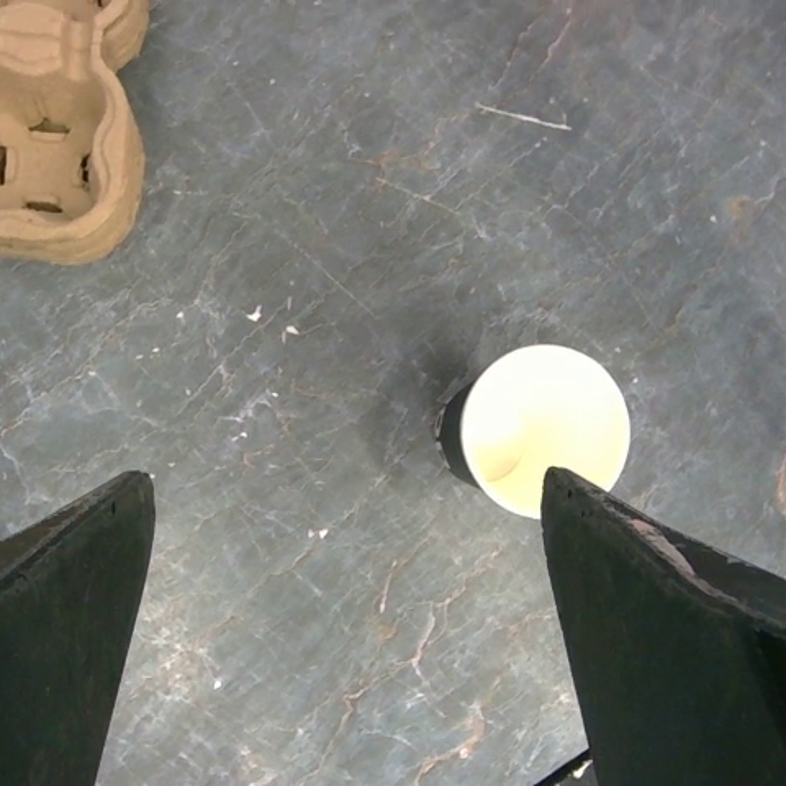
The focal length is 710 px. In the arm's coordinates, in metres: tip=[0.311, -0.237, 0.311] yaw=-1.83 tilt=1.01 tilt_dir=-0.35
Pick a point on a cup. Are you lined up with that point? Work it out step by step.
Cup: at (537, 418)
Spot straight below the gripper: (281, 481)
Gap right in the picture ≈ 0.127 m
Gap up in the picture ≈ 0.032 m
Picture right, in the arm's axes = (cos(yaw), sin(yaw)) = (cos(-1.83), sin(-1.83)) = (-0.256, -0.967)
Picture up, in the arm's axes = (-sin(yaw), cos(yaw)) = (0.967, -0.256)
Move = gap right × picture right + gap up × picture up = 0.127 × (-0.256, -0.967) + 0.032 × (0.967, -0.256) = (-0.002, -0.131) m
Goal = tip + move = (0.311, -0.237) + (-0.002, -0.131) = (0.309, -0.368) m
Distance to move = √((-0.002)² + (-0.131)²) = 0.131 m
Lined up (within 0.02 m)? 0.131 ≥ 0.02, so no
